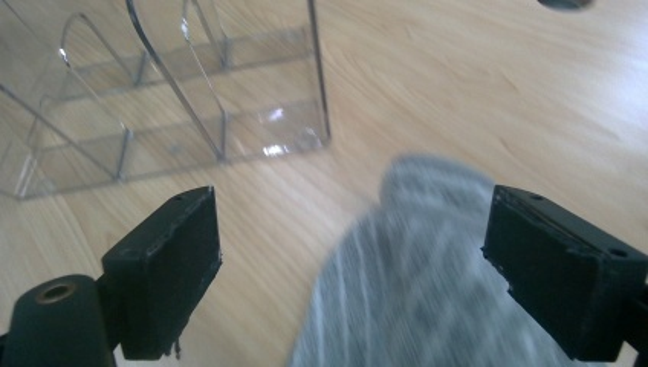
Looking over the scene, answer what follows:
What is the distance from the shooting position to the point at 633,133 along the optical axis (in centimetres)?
22.5

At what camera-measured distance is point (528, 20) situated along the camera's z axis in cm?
29.2

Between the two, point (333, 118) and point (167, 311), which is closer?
point (167, 311)

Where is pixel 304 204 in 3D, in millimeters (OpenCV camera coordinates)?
(-12, 14, 222)

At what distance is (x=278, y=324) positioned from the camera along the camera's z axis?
18.6 cm

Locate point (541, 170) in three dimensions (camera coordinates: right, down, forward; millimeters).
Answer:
(144, -8, 218)

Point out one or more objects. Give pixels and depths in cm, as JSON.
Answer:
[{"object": "soft grey cloth", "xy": [427, 282], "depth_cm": 18.6}]

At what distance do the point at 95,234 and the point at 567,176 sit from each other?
0.318 meters

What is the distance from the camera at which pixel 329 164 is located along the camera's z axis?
0.775ft

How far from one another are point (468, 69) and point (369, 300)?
0.659 feet

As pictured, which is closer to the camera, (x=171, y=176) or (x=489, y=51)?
(x=171, y=176)

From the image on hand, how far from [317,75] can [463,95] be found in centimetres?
12.0

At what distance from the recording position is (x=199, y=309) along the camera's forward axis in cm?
19.4

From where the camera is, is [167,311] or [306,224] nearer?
[167,311]

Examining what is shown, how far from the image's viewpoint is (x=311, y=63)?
291 millimetres

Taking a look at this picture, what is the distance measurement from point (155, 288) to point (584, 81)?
12.34 inches

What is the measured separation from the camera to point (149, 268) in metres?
0.063

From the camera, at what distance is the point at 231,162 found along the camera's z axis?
24.6cm
